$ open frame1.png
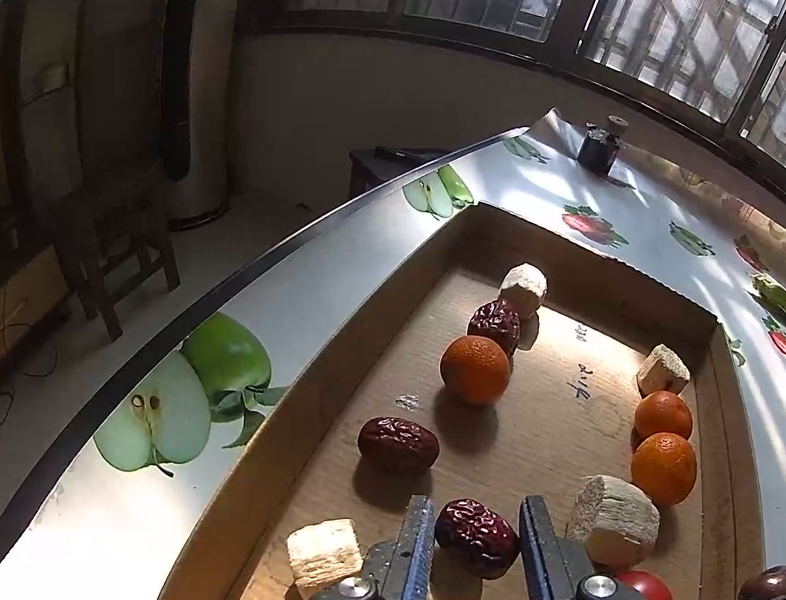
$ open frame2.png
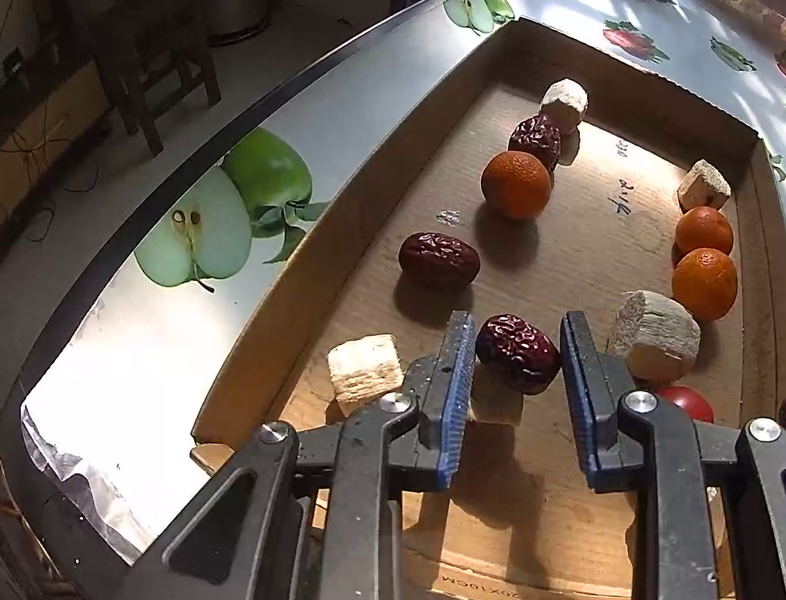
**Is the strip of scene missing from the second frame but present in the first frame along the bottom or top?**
top

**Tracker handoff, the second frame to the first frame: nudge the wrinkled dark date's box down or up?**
down

